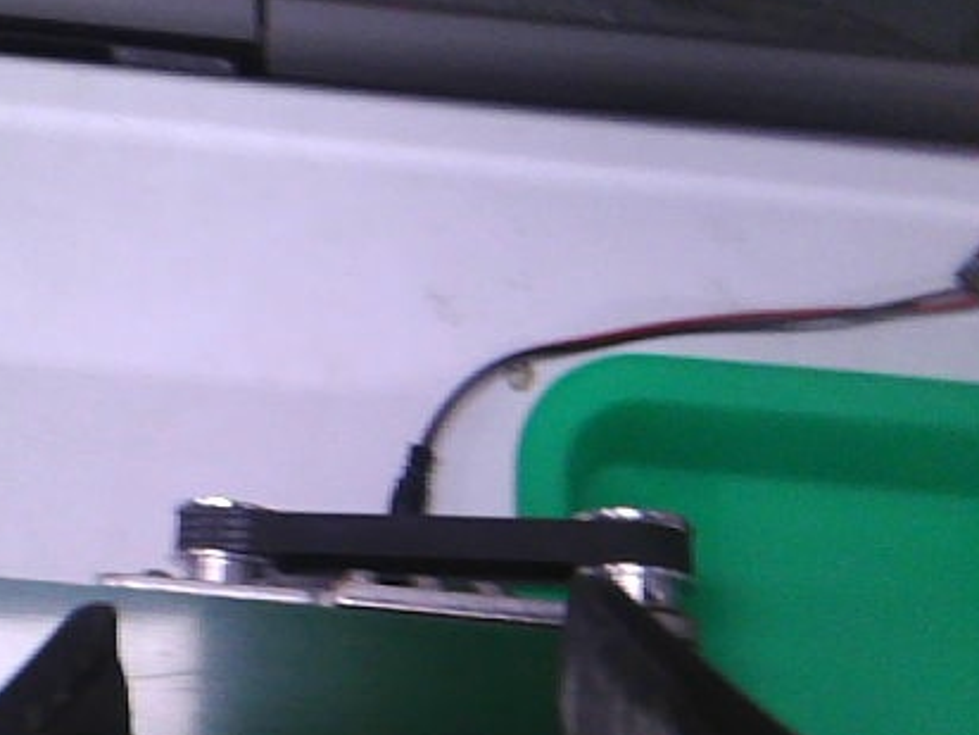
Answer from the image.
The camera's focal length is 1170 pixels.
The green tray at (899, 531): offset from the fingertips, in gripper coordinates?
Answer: Right: 0.155 m, down: 0.091 m and forward: 0.198 m
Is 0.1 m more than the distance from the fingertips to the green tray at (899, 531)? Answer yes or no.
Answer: No
